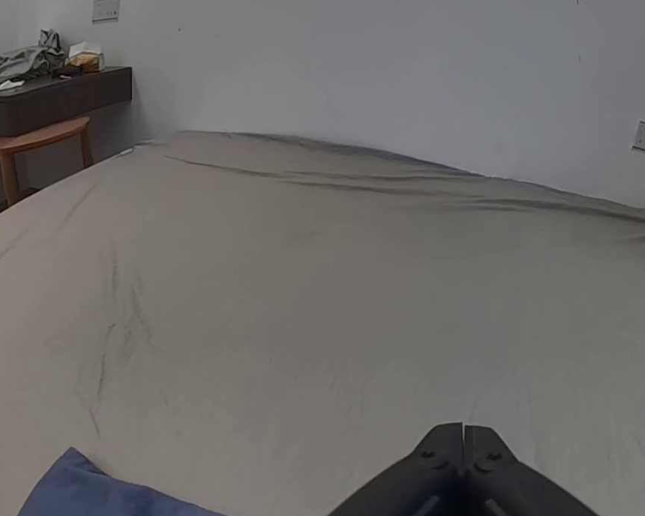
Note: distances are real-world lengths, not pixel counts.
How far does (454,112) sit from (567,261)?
66.5 cm

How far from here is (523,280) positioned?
2.444 ft

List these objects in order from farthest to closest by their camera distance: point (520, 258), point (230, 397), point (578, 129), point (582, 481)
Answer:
1. point (578, 129)
2. point (520, 258)
3. point (230, 397)
4. point (582, 481)

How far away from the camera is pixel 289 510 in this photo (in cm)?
38.3

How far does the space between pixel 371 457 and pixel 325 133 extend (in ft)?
3.95

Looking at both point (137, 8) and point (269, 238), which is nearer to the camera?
point (269, 238)

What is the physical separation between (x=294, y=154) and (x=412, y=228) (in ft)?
1.93

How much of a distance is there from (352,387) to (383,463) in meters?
0.12

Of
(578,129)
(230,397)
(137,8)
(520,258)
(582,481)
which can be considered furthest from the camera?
(137,8)

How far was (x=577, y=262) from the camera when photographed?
31.89 inches

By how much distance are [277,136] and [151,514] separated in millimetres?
1338

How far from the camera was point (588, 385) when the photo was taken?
503 mm

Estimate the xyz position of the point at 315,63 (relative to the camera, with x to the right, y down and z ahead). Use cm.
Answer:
(-5.4, -64.4, 135.5)

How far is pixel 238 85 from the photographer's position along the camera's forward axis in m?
1.49

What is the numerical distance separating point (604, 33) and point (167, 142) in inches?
59.06

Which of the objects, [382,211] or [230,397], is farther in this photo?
[382,211]

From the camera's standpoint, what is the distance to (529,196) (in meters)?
1.14

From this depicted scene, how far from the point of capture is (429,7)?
3.749 ft

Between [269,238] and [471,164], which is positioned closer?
[269,238]

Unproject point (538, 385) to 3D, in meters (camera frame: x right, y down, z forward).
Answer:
(0.286, 0.179, 0.512)

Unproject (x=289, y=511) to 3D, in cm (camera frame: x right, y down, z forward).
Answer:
(-4.8, 24.6, 38.2)

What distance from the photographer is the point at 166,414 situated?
19.16 inches

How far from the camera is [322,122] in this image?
144.0 centimetres
